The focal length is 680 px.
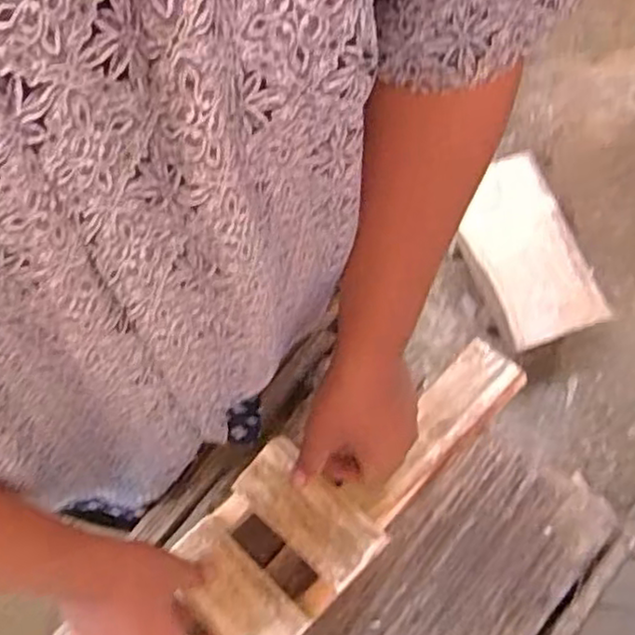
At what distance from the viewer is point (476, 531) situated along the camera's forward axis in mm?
596

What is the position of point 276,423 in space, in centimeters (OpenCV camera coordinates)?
(-4.0, 10.0, 63.3)

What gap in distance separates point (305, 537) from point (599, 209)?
3.599 ft

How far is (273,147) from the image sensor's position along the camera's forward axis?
0.27 meters

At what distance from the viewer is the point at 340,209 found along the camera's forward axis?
1.131 ft

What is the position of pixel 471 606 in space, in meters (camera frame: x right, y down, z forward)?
(0.128, 0.243, 0.571)

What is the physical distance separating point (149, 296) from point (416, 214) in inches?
7.12

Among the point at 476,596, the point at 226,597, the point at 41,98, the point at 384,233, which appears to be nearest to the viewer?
the point at 41,98

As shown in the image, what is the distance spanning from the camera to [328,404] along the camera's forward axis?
49.1cm

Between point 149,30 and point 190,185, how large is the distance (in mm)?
55

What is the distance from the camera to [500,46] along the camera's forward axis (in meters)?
0.32

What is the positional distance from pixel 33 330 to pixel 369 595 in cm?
41.7

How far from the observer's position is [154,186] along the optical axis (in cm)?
24.3

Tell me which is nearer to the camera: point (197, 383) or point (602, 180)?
point (197, 383)

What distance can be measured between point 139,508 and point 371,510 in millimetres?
206

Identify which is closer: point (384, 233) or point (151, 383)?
point (151, 383)

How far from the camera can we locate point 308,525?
0.54 metres

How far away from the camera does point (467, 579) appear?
580mm

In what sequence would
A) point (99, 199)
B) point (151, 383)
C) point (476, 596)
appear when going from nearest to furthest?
point (99, 199), point (151, 383), point (476, 596)

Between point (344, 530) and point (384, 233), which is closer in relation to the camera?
point (384, 233)

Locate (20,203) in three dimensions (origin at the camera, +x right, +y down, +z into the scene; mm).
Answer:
(-89, -34, 200)

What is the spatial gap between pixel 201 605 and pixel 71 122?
1.419ft

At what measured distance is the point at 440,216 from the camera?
0.40 metres
